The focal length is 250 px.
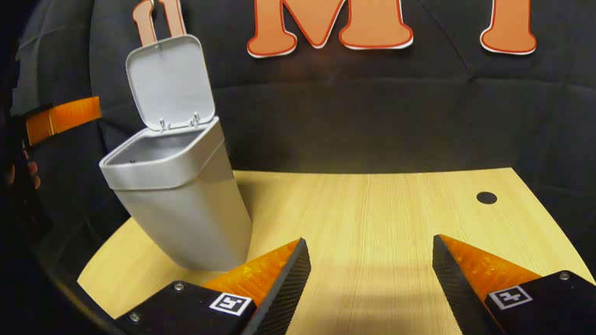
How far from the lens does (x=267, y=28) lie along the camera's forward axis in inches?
17.25

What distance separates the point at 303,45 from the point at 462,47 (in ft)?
1.075

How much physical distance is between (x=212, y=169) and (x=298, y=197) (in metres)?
0.233

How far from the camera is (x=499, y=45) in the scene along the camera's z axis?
0.316 metres

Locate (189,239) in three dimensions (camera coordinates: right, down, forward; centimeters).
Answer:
(-16.8, 12.3, 33.4)

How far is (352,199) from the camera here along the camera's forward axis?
497mm

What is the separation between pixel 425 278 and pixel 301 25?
0.538 m

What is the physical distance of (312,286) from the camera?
326 mm

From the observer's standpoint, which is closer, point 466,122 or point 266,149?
point 466,122

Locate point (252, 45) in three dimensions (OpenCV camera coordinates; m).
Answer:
(-0.113, -0.287, 0.472)

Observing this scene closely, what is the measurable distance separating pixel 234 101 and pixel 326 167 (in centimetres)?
29.3

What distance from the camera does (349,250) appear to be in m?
0.373

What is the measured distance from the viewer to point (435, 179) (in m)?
0.493

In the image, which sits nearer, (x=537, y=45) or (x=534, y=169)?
(x=537, y=45)

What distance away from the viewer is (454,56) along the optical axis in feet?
1.221

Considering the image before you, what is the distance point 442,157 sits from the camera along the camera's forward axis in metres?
0.508

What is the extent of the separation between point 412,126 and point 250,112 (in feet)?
1.251

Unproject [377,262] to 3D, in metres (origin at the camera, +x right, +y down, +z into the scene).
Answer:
(0.109, 0.168, 0.338)

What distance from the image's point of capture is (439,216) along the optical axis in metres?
0.386

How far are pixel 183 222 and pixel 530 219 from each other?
578mm

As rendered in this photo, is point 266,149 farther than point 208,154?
Yes
